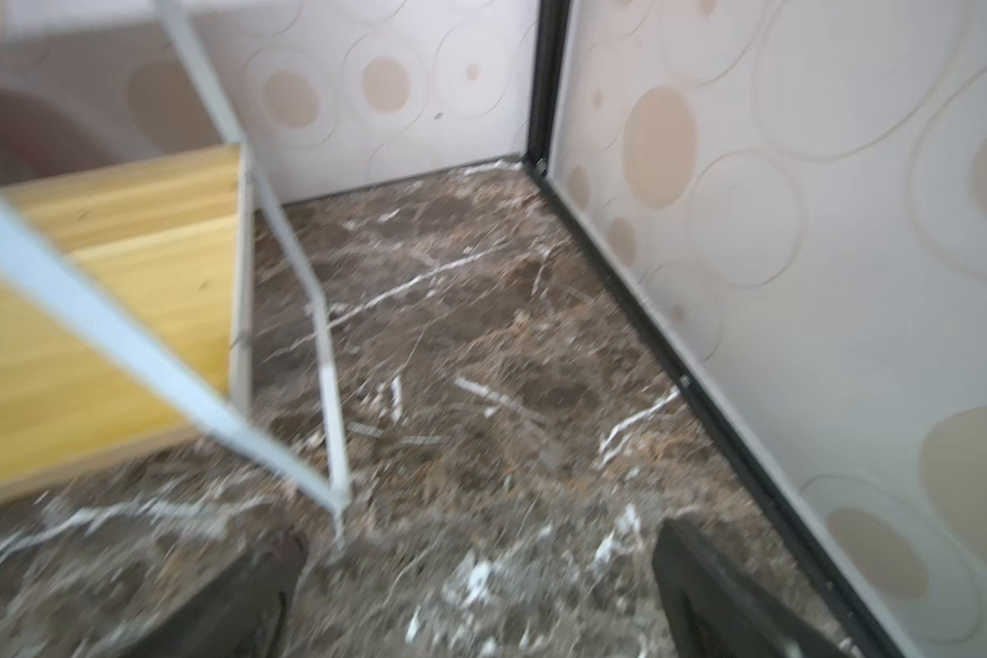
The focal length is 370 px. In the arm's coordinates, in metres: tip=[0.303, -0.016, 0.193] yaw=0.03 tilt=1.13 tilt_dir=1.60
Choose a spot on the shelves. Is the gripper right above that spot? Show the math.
Shelves: pixel (124, 253)
Spot straight below the gripper: (486, 601)
Error right in the picture: about -0.186 m
Error up in the picture: about 0.126 m
Picture right, in the arm's axes = (cos(yaw), sin(yaw)) = (cos(0.03), sin(0.03)) = (1.000, 0.030)
Picture up, in the arm's axes = (-sin(yaw), cos(yaw)) = (-0.030, 1.000)
Move = error right * picture right + error up * picture up = -0.186 * (1.000, 0.030) + 0.126 * (-0.030, 1.000) = (-0.190, 0.120) m
Goal = tip + move = (0.303, -0.016) + (-0.190, 0.120) = (0.113, 0.104) m
Distance to move = sqrt((-0.190)^2 + 0.120^2) = 0.225 m
Lined up (within 0.02 m)? 0.225 >= 0.02, so no
